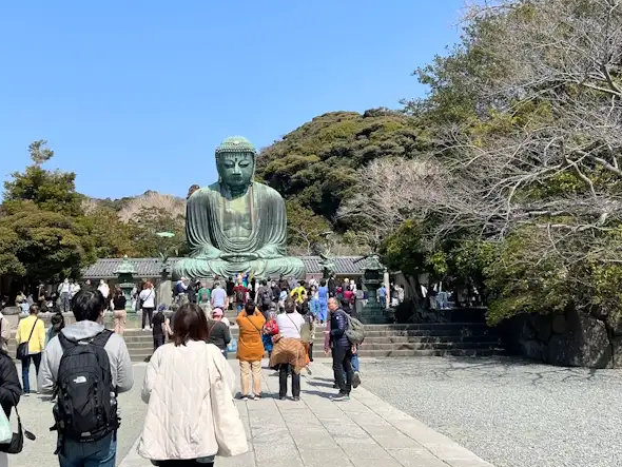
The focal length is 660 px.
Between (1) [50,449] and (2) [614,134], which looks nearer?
(1) [50,449]

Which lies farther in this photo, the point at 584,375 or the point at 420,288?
the point at 420,288

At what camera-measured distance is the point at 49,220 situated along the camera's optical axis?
2497 centimetres

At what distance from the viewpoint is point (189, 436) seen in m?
3.04

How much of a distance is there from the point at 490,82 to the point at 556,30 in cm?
492

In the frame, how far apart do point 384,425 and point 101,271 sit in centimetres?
3038

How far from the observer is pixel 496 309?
1356 centimetres

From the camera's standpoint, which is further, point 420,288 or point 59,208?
point 59,208

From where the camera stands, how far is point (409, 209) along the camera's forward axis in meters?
17.6

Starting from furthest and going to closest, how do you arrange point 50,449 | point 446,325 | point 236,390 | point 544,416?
1. point 446,325
2. point 236,390
3. point 544,416
4. point 50,449

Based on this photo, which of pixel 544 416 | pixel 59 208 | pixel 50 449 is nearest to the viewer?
pixel 50 449

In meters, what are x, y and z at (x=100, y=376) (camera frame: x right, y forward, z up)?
(-0.99, 3.03, -0.67)

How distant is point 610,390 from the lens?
31.2 feet

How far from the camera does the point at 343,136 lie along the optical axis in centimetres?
4854

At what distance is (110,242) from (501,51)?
2510 centimetres

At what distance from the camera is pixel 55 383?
3047 millimetres

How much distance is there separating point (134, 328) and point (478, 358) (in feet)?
27.0

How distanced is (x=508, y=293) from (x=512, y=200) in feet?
6.22

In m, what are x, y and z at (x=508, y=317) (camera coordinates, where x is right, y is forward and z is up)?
(4.19, 14.62, -1.79)

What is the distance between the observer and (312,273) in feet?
108

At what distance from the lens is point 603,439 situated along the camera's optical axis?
261 inches

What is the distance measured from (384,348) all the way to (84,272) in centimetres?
2374

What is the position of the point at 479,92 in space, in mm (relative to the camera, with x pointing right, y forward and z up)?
(4726, 19092, 4007)
